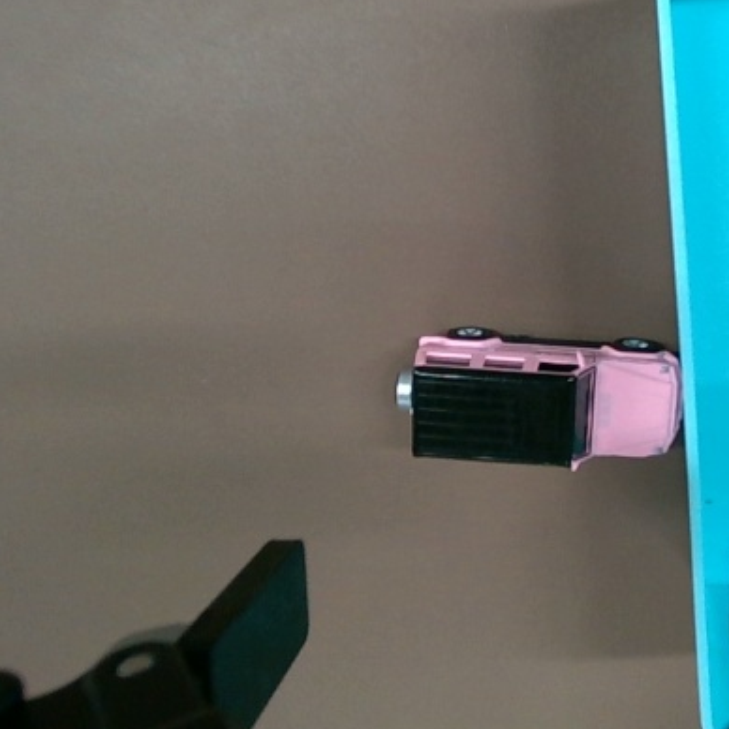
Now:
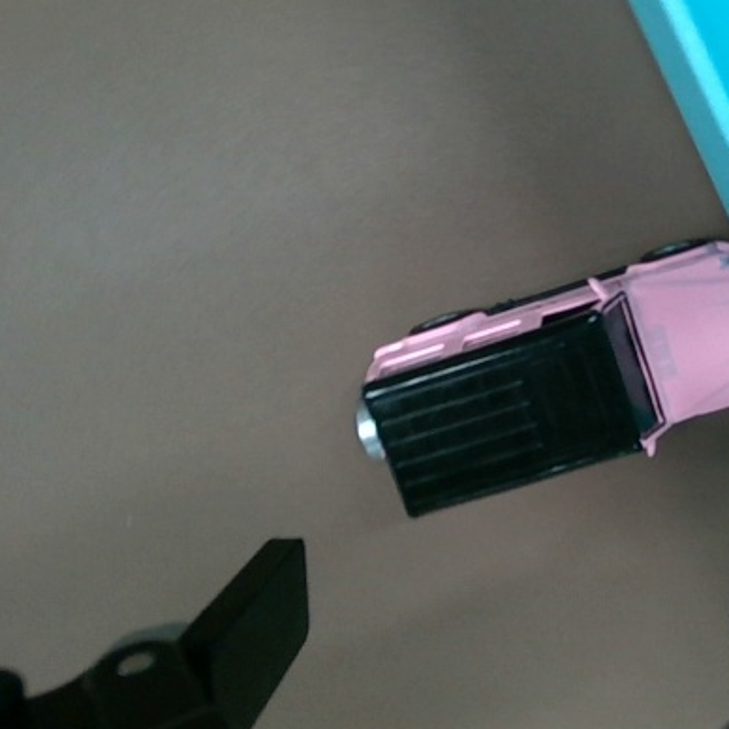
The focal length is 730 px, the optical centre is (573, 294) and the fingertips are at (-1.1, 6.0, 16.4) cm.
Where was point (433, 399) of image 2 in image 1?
[456, 391]
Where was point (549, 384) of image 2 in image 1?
[530, 408]
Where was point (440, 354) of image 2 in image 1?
[468, 362]
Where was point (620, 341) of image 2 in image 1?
[582, 396]
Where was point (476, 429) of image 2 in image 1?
[475, 418]
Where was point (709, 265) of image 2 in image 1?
[654, 368]
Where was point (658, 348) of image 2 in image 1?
[603, 407]
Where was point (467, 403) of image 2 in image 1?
[476, 401]
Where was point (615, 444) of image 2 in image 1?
[555, 458]
